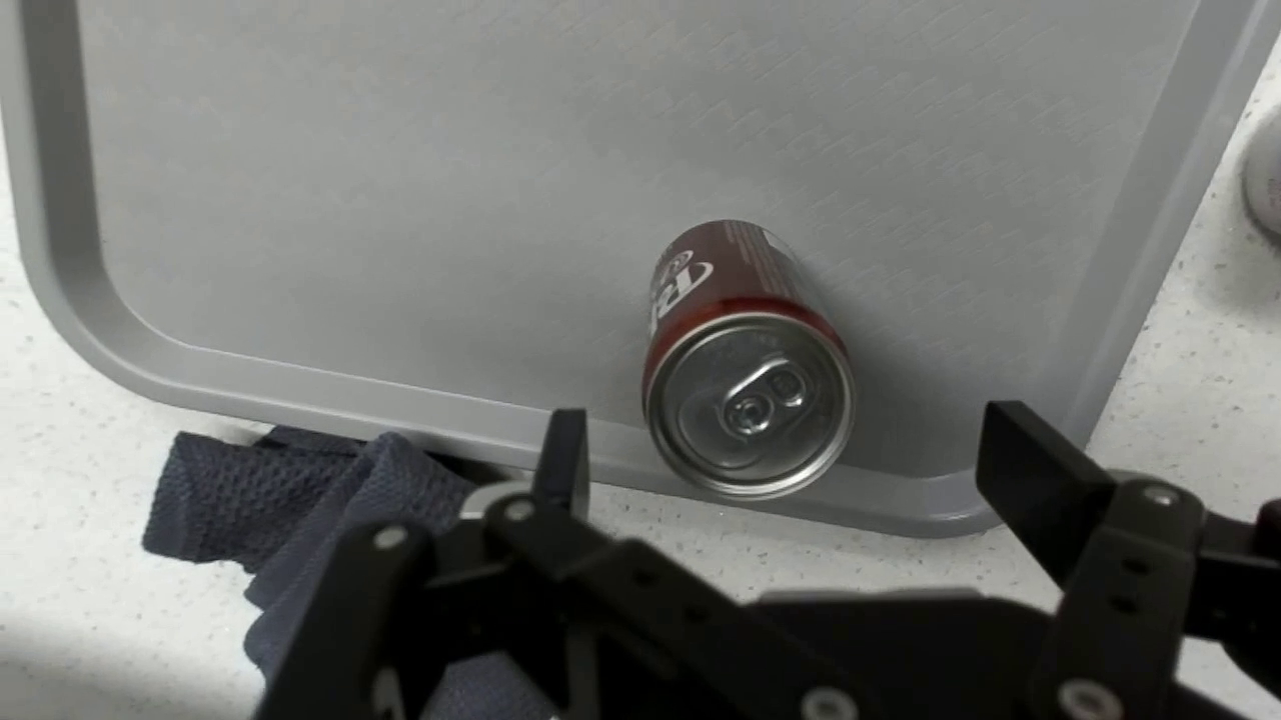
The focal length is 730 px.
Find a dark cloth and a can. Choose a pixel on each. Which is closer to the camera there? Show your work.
Dark cloth: at (255, 506), depth ≈ 28.8 cm
Can: at (749, 378), depth ≈ 18.5 cm
Depths: 18.5 < 28.8
Closer: can
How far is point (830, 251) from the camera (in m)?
0.278
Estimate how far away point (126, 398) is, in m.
0.314
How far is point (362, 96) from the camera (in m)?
0.262
